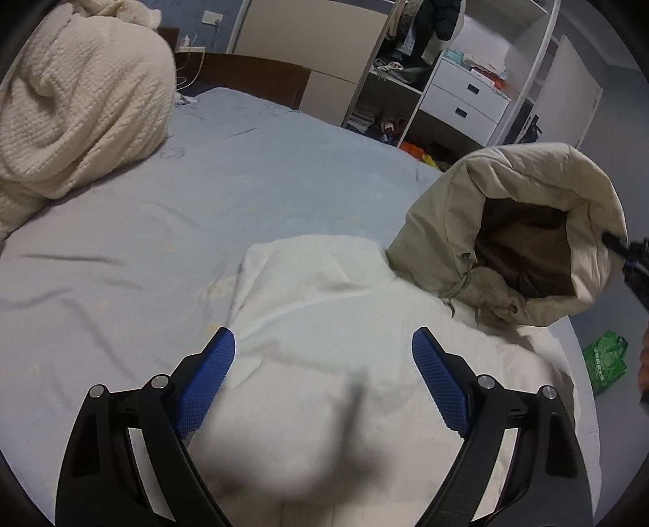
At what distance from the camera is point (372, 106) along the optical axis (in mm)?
1527

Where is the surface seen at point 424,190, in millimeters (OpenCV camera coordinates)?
(297, -228, 680)

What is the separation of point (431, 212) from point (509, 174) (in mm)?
99

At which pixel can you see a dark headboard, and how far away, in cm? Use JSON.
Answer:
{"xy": [252, 77], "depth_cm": 83.7}

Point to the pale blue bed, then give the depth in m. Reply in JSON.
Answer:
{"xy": [170, 211], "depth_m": 0.311}

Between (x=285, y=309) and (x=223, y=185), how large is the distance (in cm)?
29.0

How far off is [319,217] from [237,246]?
15.8 cm

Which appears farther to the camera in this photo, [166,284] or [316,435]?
[166,284]

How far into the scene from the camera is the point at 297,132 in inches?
27.06

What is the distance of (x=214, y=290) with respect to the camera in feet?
0.79

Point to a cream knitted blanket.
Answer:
(77,106)

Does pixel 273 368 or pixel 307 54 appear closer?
pixel 273 368

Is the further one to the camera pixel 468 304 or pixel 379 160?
pixel 379 160

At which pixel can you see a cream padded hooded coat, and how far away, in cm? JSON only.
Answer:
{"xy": [325, 308], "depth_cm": 23.6}

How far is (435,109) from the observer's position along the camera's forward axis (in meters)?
1.19

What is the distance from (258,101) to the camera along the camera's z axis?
83.8 centimetres

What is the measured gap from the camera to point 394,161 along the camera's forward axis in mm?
777

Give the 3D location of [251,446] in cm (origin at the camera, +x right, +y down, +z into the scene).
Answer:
(-4.5, 11.3, 12.2)

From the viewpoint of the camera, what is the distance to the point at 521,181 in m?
0.17

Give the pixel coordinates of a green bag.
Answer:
(607, 361)

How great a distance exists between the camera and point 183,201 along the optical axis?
0.34 m

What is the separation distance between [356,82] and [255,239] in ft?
4.46
